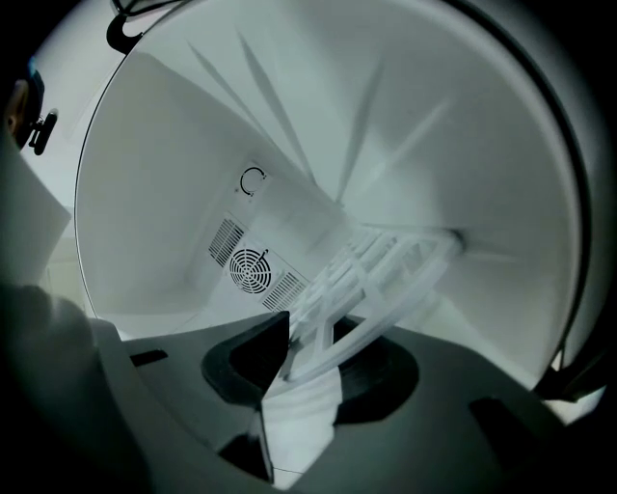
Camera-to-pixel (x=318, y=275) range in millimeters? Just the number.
220

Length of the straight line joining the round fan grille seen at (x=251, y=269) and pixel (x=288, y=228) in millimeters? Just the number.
97

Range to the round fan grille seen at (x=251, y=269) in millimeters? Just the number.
235

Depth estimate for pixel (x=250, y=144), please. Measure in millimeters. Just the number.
183

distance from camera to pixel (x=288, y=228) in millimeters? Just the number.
217

